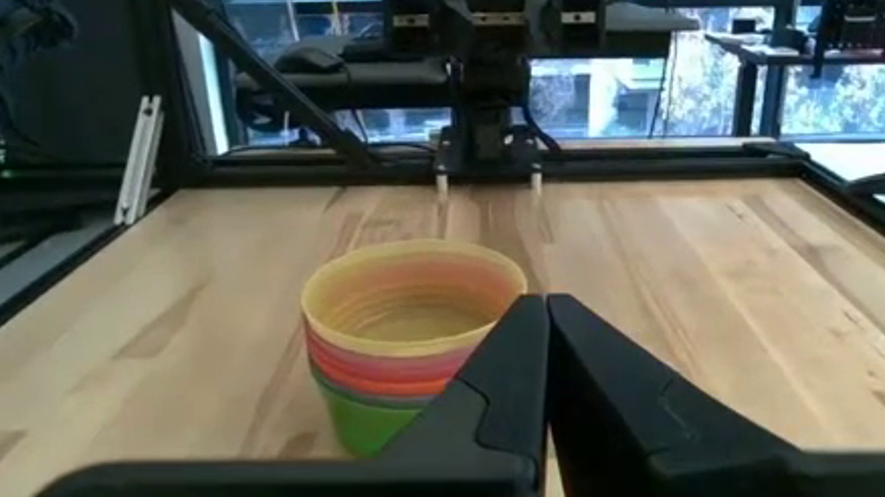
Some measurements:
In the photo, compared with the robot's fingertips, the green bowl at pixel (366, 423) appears lower.
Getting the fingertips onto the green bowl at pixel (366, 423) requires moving 7 cm left, 15 cm down and 16 cm forward.
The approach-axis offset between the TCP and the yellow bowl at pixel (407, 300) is 24 cm.
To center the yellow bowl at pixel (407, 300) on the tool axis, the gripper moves 6 cm left and 13 cm down.
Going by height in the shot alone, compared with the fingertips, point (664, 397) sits lower.
